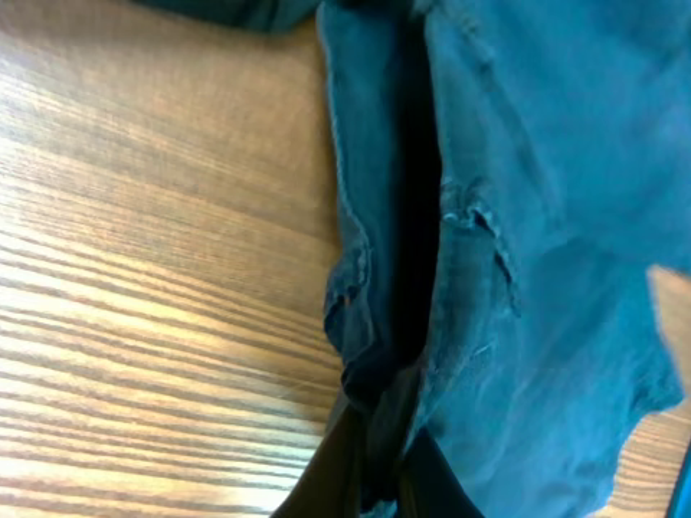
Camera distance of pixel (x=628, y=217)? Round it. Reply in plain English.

About 0.39 meters.

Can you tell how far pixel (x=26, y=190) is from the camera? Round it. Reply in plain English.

0.19 meters or so.

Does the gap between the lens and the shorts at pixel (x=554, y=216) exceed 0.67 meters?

nope

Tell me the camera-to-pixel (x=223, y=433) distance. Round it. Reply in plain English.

Depth: 0.23 meters.

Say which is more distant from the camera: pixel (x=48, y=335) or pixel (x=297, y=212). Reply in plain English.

That's pixel (x=297, y=212).

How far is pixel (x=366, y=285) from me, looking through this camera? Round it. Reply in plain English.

Roughly 0.25 meters from the viewpoint.

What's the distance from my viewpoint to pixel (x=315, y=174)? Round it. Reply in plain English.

Maybe 0.24 meters.

